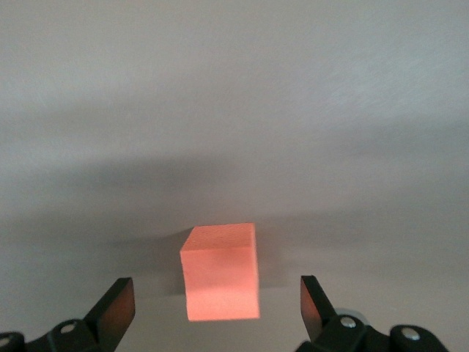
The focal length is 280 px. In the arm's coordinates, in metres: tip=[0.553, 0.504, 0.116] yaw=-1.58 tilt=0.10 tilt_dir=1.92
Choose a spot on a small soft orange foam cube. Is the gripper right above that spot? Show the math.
Small soft orange foam cube: pixel (218, 257)
Going straight down, the gripper lands at: (227, 245)
Gap right in the picture ≈ -0.007 m
Gap up in the picture ≈ -0.007 m
Picture right, in the arm's axes = (cos(yaw), sin(yaw)) = (cos(-1.58), sin(-1.58)) = (-0.009, -1.000)
Picture up, in the arm's axes = (-sin(yaw), cos(yaw)) = (1.000, -0.009)
Move = gap right × picture right + gap up × picture up = -0.007 × (-0.009, -1.000) + (-0.007) × (1.000, -0.009) = (-0.007, 0.007) m
Goal = tip + move = (0.553, 0.504) + (-0.007, 0.007) = (0.546, 0.511) m
Distance to move = √((-0.007)² + 0.007²) = 0.010 m
Lined up (within 0.02 m)? 0.010 < 0.02, so yes
